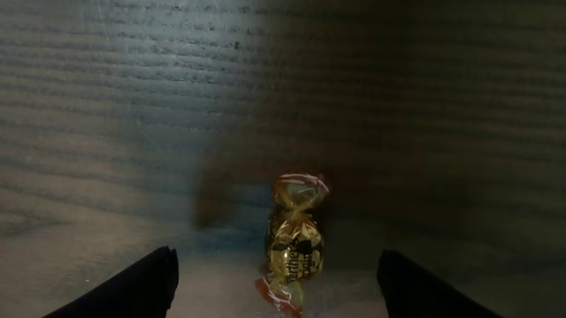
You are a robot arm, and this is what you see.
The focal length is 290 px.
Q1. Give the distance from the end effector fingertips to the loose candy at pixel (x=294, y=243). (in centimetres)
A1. 0.5 centimetres

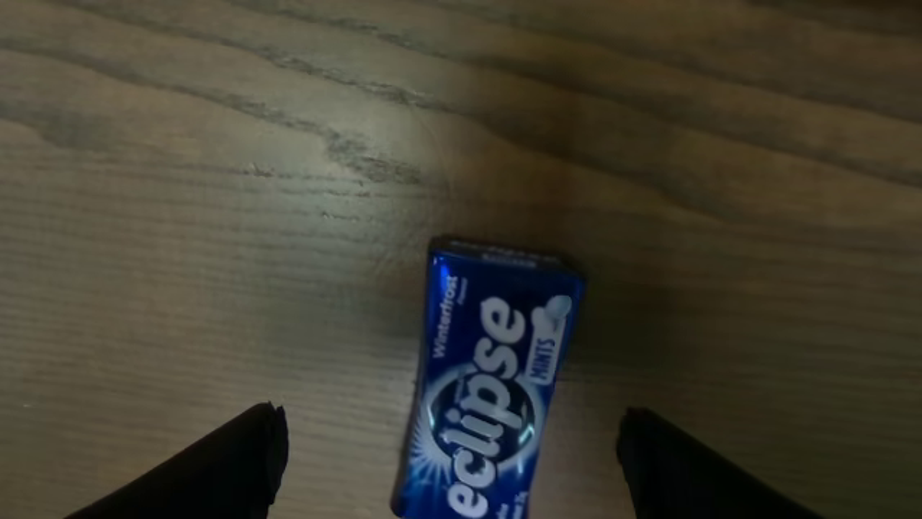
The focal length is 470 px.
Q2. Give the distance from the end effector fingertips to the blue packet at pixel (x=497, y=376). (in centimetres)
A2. 1.7 centimetres

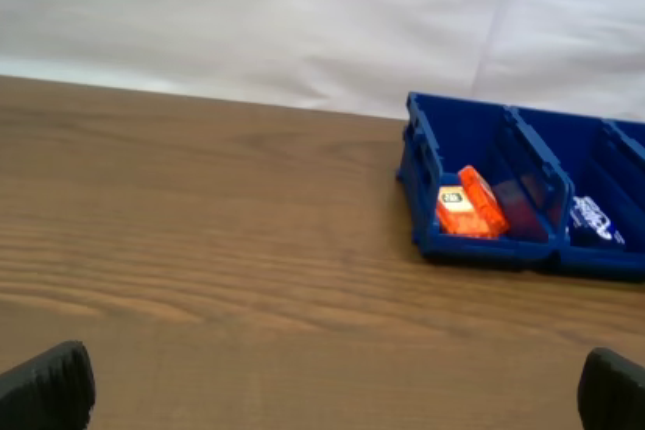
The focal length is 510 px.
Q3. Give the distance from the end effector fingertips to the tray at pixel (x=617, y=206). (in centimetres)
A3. 43.4 centimetres

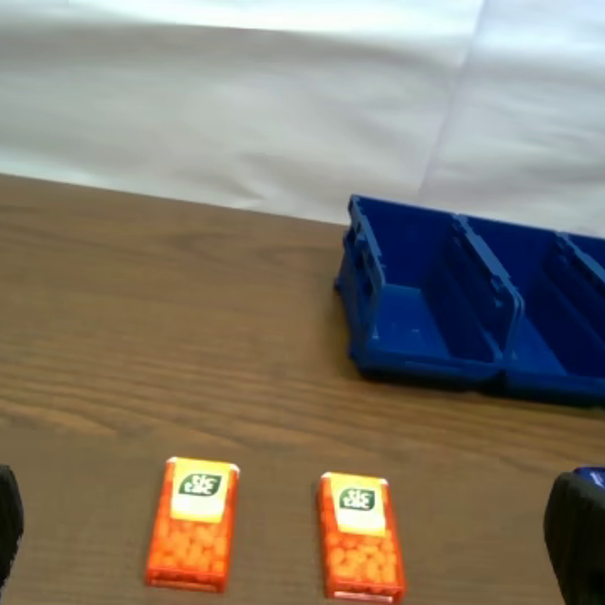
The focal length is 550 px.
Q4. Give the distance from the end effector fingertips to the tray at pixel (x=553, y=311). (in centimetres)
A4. 44.9 centimetres

